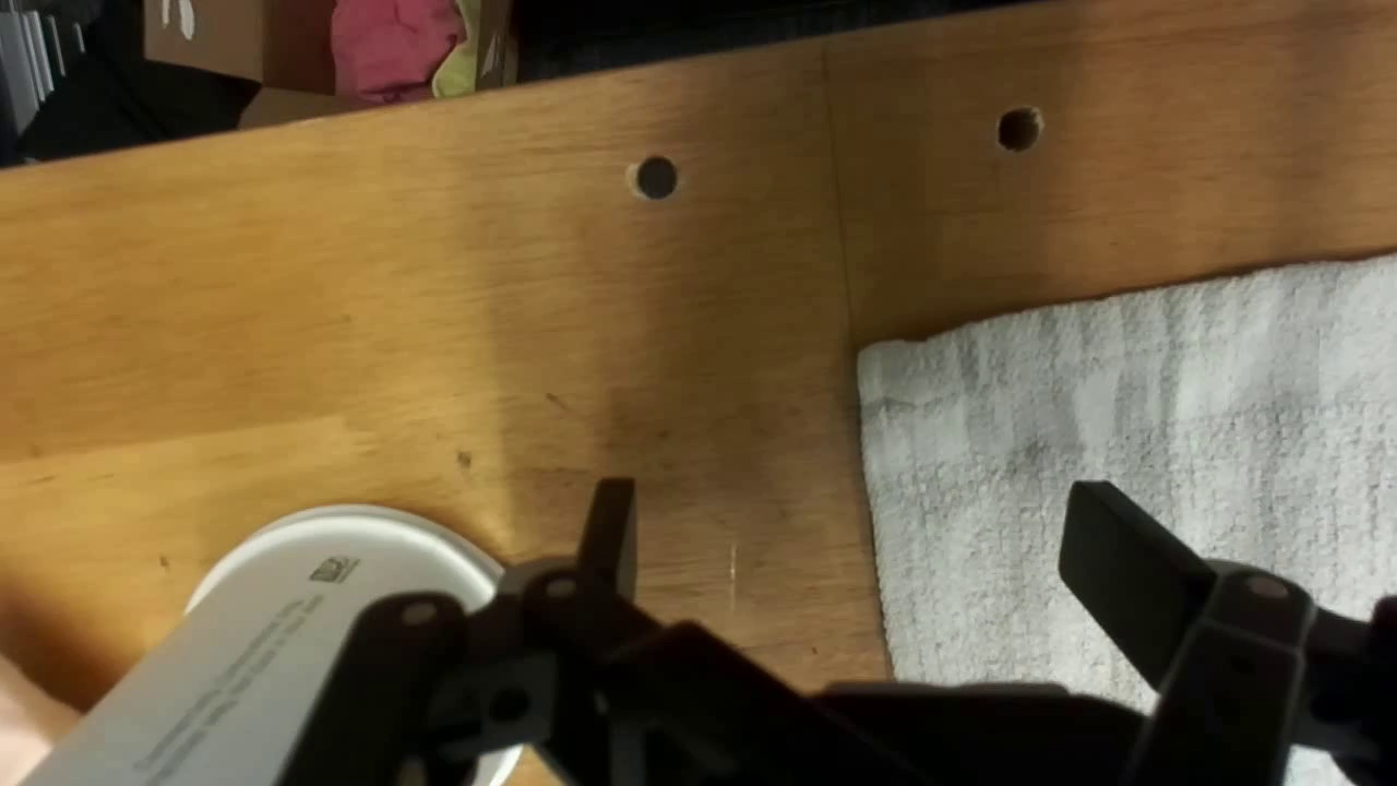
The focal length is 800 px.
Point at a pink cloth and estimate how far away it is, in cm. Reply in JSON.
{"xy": [395, 36], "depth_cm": 96.8}
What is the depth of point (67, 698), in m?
0.224
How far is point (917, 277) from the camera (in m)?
0.186
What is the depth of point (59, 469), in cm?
20.8
